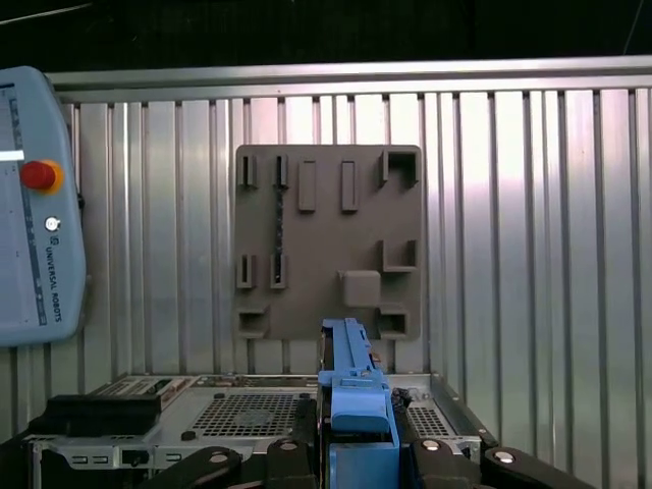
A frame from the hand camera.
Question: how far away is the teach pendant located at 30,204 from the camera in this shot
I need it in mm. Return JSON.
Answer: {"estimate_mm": 421}

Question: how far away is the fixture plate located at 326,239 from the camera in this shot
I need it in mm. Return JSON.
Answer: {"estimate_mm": 444}

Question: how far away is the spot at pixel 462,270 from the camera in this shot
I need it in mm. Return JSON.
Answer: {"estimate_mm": 453}

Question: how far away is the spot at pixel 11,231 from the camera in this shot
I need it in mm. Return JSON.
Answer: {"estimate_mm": 424}

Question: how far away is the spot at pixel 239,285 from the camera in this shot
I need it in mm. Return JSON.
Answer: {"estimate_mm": 425}

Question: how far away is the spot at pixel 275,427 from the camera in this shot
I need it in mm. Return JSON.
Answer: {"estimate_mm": 317}

